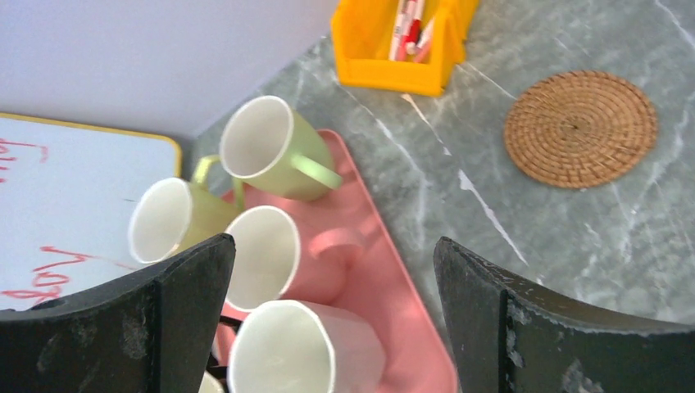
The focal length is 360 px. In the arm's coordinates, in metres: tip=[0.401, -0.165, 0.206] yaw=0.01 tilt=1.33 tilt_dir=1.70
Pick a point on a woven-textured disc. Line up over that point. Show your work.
Woven-textured disc: pixel (580, 127)
Spot straight below the gripper: (434, 298)
Gap right in the image ≈ 0.135 m
Gap up in the image ≈ 0.127 m
Image right, in the arm's axes = (cos(yaw), sin(yaw)) = (cos(0.01), sin(0.01)) = (1.000, 0.010)
Image up, in the arm's axes = (-sin(yaw), cos(yaw)) = (-0.010, 1.000)
Move = gap right * image right + gap up * image up = 0.135 * (1.000, 0.010) + 0.127 * (-0.010, 1.000) = (0.134, 0.128) m
New position = tip + move = (0.401, -0.165) + (0.134, 0.128) = (0.535, -0.037) m
Distance to move = sqrt(0.134^2 + 0.128^2) = 0.185 m
Lined up already (within 0.02 m)? 0.185 >= 0.02, so no
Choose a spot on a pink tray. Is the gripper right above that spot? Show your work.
Pink tray: pixel (379, 296)
Spot straight below the gripper: (434, 298)
Gap right in the image ≈ -0.049 m
Gap up in the image ≈ 0.003 m
Image right, in the arm's axes = (cos(yaw), sin(yaw)) = (cos(0.01), sin(0.01)) = (1.000, 0.010)
Image up, in the arm's axes = (-sin(yaw), cos(yaw)) = (-0.010, 1.000)
Move = gap right * image right + gap up * image up = -0.049 * (1.000, 0.010) + 0.003 * (-0.010, 1.000) = (-0.049, 0.003) m
New position = tip + move = (0.401, -0.165) + (-0.049, 0.003) = (0.352, -0.162) m
Distance to move = sqrt((-0.049)^2 + 0.003^2) = 0.049 m
Lined up (within 0.02 m)? 0.049 >= 0.02, so no
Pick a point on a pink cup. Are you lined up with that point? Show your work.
Pink cup: pixel (269, 259)
Spot straight below the gripper: (434, 298)
Gap right in the image ≈ -0.138 m
Gap up in the image ≈ 0.035 m
Image right, in the arm's axes = (cos(yaw), sin(yaw)) = (cos(0.01), sin(0.01)) = (1.000, 0.010)
Image up, in the arm's axes = (-sin(yaw), cos(yaw)) = (-0.010, 1.000)
Move = gap right * image right + gap up * image up = -0.138 * (1.000, 0.010) + 0.035 * (-0.010, 1.000) = (-0.138, 0.034) m
New position = tip + move = (0.401, -0.165) + (-0.138, 0.034) = (0.263, -0.131) m
Distance to move = sqrt((-0.138)^2 + 0.034^2) = 0.142 m
Lined up (within 0.02 m)? 0.142 >= 0.02, so no
